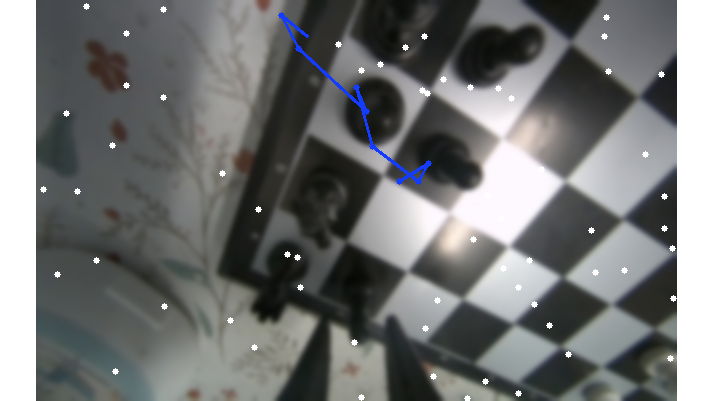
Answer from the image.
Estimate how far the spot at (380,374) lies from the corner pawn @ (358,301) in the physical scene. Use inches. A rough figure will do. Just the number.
4
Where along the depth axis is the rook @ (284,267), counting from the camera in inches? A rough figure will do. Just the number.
4
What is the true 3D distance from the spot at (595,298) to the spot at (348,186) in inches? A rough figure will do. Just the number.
5
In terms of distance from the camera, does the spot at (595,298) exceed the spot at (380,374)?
No
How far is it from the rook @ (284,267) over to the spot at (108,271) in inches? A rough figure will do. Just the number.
4
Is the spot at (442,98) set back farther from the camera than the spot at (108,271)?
No
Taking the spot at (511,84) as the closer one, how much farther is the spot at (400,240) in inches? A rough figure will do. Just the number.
1
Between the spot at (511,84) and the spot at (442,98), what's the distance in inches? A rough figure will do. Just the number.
1
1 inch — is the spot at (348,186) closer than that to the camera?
No
